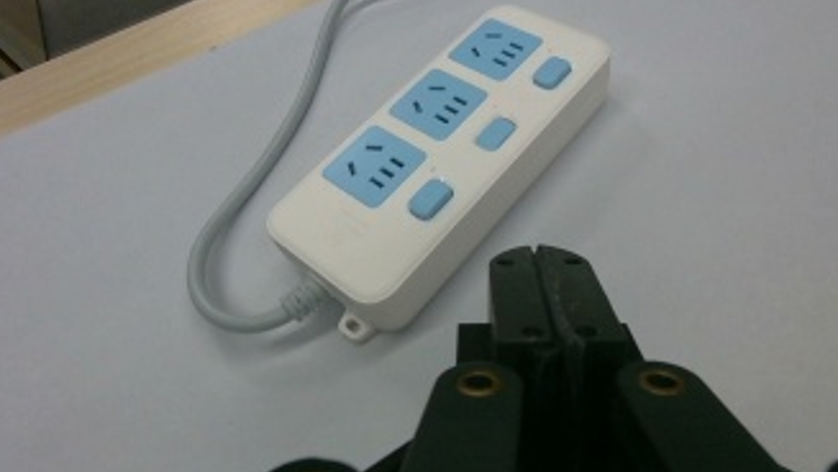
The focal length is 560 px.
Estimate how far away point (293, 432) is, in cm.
21.2
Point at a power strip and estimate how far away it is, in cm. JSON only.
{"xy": [395, 206], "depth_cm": 22.4}
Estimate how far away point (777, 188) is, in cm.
24.5
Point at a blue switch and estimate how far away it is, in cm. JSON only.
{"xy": [431, 198], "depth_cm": 22.1}
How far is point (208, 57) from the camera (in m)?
0.335
